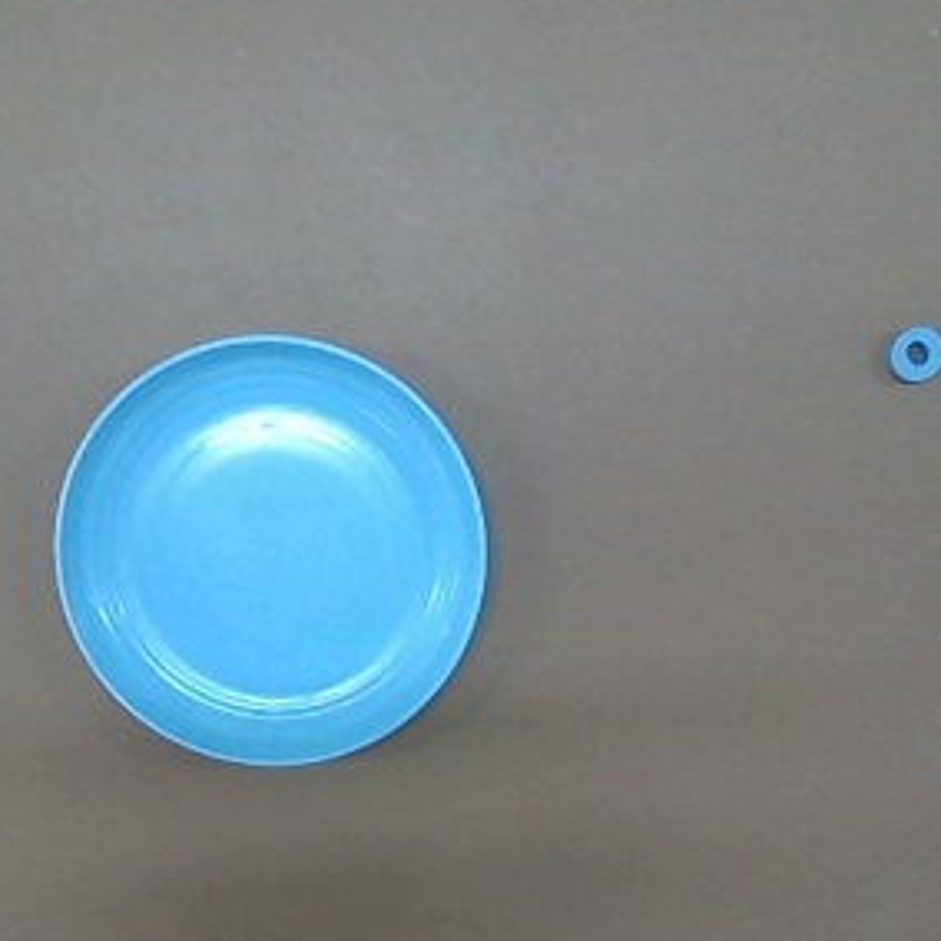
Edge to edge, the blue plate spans 0.20 meters.
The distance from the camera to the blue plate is 0.60 meters.
